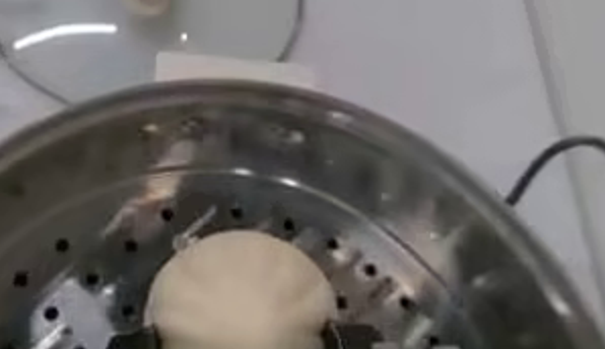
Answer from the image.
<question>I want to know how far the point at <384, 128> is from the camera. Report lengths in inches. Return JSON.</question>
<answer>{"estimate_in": 12.2}</answer>
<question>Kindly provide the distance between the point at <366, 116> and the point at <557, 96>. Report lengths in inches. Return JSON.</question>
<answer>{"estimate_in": 15.0}</answer>
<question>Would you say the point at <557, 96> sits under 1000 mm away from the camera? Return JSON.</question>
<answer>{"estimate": true}</answer>
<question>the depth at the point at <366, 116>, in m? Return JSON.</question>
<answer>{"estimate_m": 0.311}</answer>
